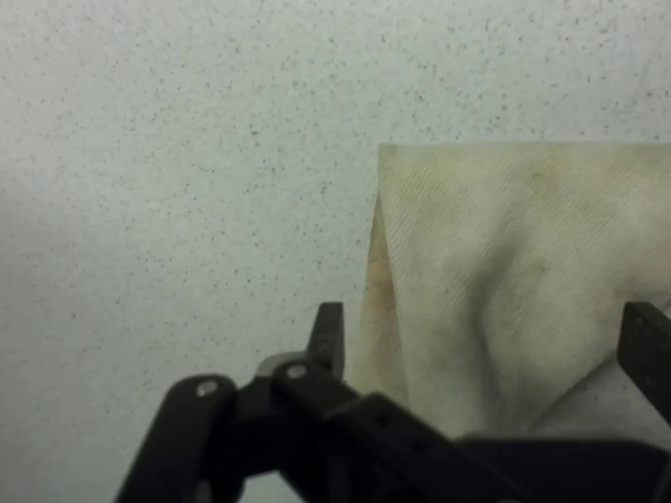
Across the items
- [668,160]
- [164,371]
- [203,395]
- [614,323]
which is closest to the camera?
[203,395]

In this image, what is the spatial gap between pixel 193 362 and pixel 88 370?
96 mm

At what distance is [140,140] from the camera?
32.0 centimetres

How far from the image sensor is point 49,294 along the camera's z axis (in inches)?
15.14

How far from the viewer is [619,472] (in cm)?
8.3

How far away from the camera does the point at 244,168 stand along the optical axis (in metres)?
0.29

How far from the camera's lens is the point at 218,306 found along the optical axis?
32.6 cm

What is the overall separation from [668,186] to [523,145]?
63mm

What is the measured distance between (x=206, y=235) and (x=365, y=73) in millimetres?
138

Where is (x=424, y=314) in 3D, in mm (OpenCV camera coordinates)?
(46, 32, 259)

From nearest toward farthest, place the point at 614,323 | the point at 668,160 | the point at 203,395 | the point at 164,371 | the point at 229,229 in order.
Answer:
the point at 203,395, the point at 668,160, the point at 614,323, the point at 229,229, the point at 164,371

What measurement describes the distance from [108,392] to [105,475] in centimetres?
7.4

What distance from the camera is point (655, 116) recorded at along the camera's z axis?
205mm

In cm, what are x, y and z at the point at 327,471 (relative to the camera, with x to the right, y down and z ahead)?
(-0.1, 4.3, 9.9)

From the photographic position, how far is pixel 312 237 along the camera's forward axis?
11.33 inches

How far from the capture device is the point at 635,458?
3.39 inches

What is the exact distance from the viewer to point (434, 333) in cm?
26.0

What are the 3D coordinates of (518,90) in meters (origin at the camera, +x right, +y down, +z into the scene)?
(0.082, -0.073, 0.225)

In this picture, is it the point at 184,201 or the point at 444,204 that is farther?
the point at 184,201

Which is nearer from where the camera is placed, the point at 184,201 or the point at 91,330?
the point at 184,201

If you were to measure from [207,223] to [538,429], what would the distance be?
0.720 ft

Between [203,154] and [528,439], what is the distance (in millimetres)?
256
